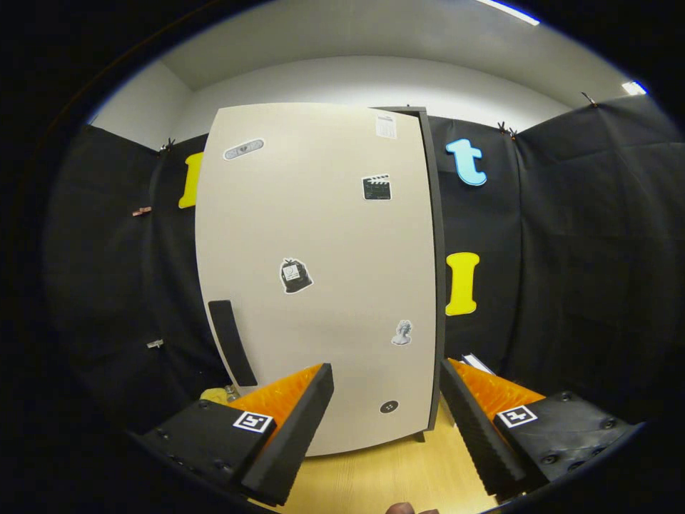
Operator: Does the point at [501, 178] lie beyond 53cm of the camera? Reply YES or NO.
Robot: YES.
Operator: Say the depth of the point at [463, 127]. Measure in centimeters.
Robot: Approx. 97.7cm.
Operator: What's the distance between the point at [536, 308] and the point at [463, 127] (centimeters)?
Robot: Approx. 119.9cm.
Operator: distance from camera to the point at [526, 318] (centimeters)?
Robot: Approx. 92.2cm.
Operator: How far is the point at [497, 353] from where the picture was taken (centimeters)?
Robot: Approx. 101.4cm.
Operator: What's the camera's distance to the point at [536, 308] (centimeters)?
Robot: Approx. 86.5cm.
